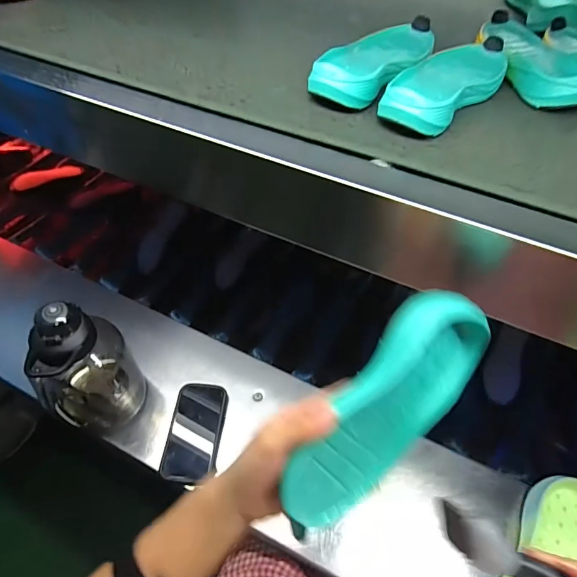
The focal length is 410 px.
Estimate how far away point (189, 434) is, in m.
0.651
